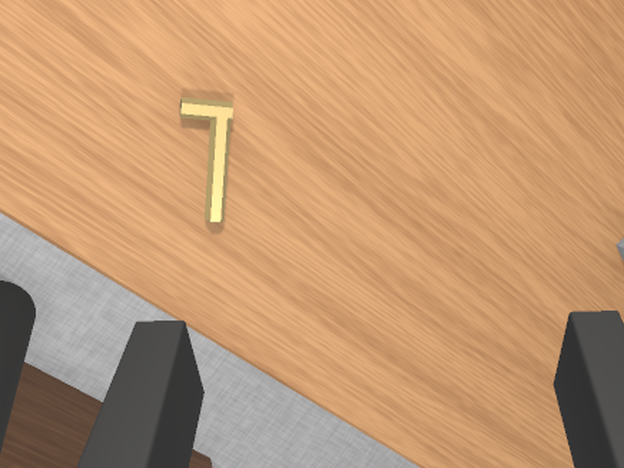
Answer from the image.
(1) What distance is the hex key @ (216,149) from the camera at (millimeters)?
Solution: 303
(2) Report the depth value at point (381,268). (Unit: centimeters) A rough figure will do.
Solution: 34
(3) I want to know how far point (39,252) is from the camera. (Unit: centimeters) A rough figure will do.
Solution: 98
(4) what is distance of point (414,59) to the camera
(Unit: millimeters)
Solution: 321
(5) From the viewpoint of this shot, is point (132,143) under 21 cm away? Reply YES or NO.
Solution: NO
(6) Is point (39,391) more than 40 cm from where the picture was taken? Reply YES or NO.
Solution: YES
